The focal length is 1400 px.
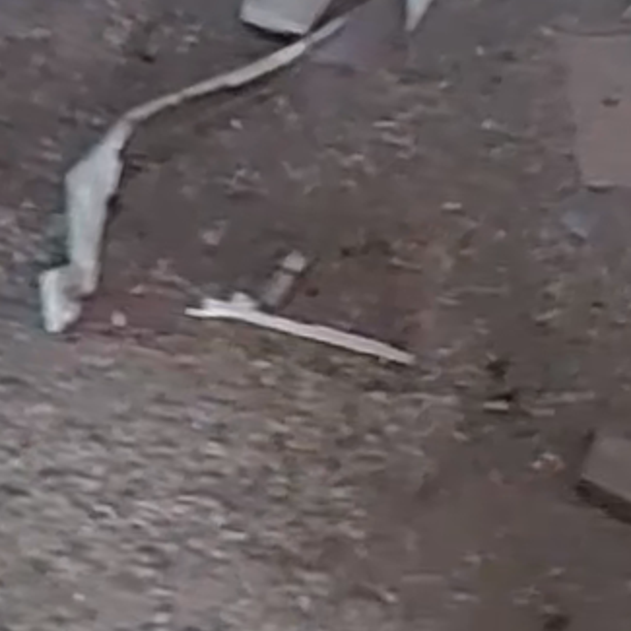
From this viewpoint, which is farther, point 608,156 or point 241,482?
point 608,156

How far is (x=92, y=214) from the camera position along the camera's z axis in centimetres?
70.8

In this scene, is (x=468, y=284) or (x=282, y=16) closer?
(x=468, y=284)

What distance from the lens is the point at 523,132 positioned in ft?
2.518

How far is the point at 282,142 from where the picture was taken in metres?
0.763

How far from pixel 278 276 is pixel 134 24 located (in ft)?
0.639

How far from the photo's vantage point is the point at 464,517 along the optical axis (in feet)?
2.159

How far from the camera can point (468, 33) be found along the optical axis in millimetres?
805

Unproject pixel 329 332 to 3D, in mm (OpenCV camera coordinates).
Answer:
(7, 8, 695)

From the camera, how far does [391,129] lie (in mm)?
767

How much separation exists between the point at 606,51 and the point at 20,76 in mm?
332

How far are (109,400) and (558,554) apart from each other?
0.725 feet

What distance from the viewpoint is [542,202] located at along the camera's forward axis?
2.433 feet

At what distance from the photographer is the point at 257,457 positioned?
66.3 centimetres

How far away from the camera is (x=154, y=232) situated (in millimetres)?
719

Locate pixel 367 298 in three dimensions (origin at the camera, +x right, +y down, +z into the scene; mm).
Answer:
(27, -9, 708)

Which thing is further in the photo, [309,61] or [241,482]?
[309,61]

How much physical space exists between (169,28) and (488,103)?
18.8cm

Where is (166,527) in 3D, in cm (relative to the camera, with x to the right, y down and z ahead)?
(-6.7, 9.5, 64.6)

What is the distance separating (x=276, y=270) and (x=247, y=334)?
0.141 ft

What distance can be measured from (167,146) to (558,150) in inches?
8.35
